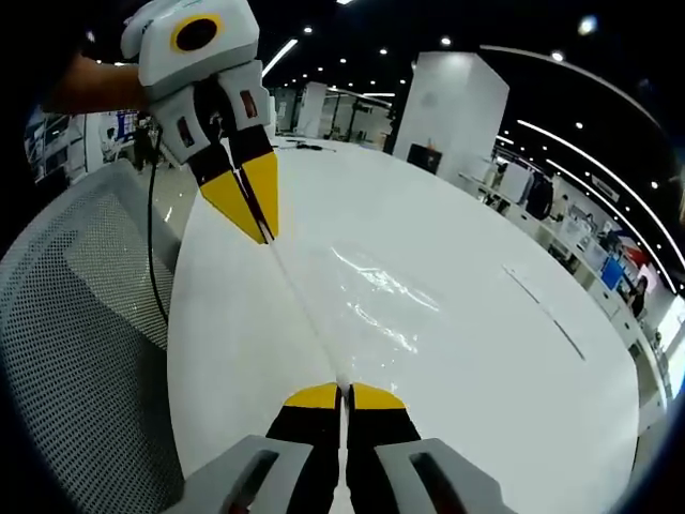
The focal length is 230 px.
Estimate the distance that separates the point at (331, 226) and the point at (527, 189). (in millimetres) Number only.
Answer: 2331
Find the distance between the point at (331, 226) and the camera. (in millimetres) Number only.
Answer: 371
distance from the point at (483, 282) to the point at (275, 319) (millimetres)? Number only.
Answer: 340
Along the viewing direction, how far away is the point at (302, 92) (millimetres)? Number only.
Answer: 4350
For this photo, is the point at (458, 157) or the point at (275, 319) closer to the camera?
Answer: point at (275, 319)
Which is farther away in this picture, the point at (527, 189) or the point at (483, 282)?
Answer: point at (527, 189)
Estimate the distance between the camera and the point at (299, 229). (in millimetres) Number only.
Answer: 344
